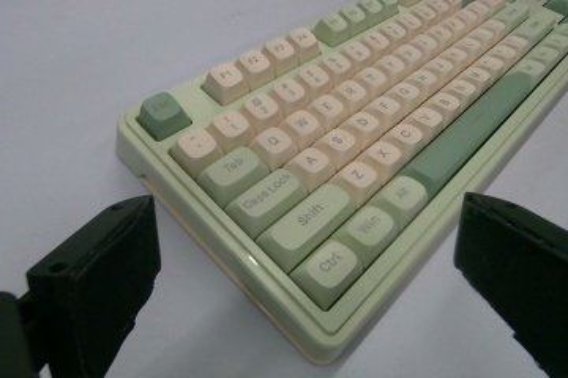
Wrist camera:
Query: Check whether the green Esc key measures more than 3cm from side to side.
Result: no
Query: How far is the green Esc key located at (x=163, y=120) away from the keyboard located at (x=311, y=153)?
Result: approximately 6.8cm
